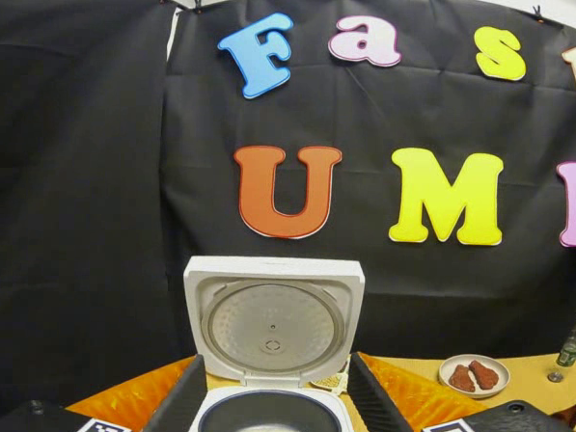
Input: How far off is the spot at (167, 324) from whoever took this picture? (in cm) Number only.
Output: 90.4
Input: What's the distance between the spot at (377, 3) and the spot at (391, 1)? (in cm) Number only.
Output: 4.8
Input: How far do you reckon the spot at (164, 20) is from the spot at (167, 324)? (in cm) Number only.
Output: 119.3
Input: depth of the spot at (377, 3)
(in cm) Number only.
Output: 74.5
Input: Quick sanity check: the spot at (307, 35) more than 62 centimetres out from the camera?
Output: Yes.
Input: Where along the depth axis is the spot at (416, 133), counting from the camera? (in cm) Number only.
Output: 77.7
